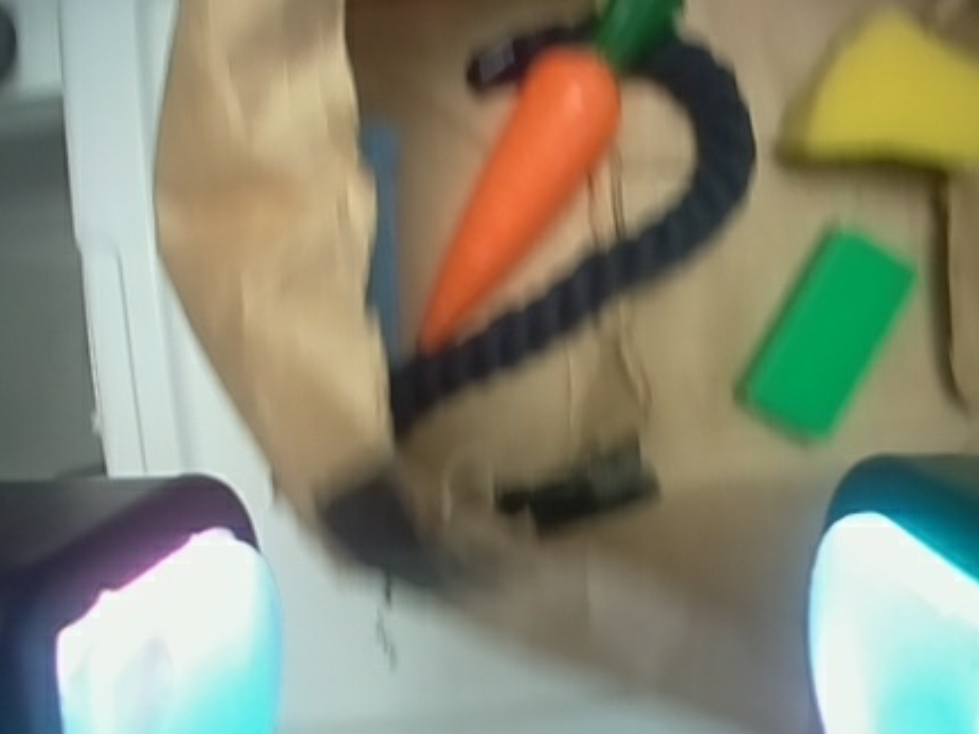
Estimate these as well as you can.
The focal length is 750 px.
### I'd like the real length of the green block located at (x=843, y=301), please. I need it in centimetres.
I'd put the green block located at (x=843, y=301) at 6.1cm.

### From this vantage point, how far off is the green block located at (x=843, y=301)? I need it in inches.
Roughly 8.8in.

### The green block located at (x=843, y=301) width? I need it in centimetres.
Best guess: 3.1cm.

